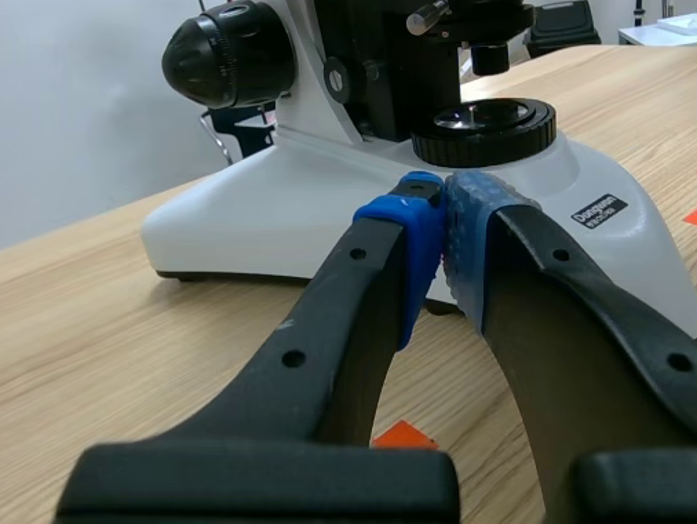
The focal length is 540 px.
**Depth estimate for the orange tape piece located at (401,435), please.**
19.6 centimetres.

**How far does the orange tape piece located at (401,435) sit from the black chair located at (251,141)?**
111.2 centimetres.

